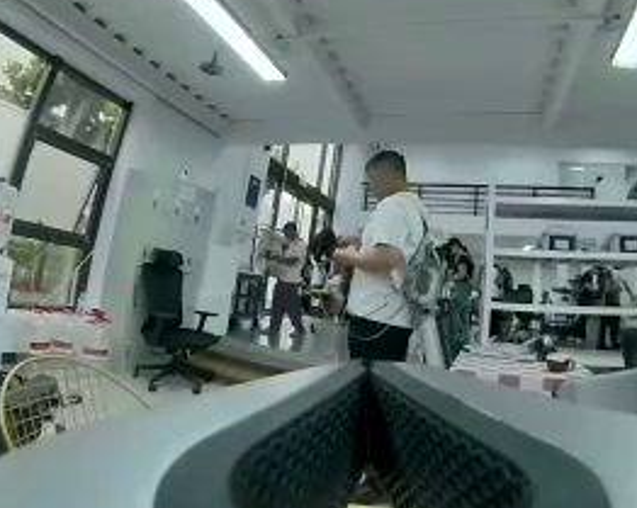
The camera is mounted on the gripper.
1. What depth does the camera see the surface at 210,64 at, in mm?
2685 mm
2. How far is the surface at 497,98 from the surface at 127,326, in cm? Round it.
423 cm
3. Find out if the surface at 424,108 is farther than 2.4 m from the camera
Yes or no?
yes
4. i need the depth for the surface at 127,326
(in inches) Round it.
131 in
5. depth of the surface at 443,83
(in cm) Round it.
314 cm
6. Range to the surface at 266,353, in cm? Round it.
395 cm
